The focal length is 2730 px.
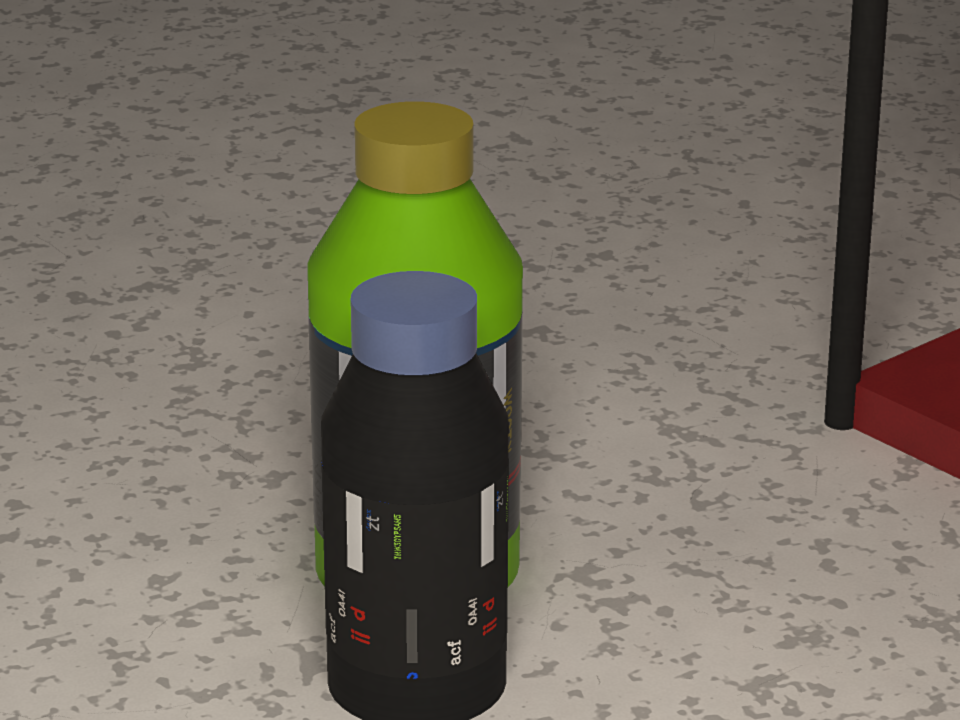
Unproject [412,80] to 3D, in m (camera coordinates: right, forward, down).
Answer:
(-0.027, 1.077, -0.110)

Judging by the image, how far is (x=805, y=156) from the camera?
100.8cm

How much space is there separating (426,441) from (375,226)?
7.0 centimetres

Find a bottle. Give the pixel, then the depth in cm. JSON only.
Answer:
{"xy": [415, 508], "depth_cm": 64.6}

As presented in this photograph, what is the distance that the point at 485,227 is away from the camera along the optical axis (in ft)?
2.274

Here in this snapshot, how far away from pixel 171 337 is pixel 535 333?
0.116 metres

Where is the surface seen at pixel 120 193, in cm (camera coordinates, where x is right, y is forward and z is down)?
(-12.8, 97.4, -5.9)

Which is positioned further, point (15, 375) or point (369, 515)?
point (15, 375)

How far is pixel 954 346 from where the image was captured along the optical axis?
0.833 metres

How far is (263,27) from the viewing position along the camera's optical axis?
1.131 meters

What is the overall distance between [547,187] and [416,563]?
348mm

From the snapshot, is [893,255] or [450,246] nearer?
[450,246]

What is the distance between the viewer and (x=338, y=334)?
2.272 feet

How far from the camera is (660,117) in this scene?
1.042 metres

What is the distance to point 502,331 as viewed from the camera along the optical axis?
697mm

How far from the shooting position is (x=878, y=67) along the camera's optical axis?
2.511 feet

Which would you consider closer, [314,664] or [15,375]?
[314,664]

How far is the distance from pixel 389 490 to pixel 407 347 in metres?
0.035
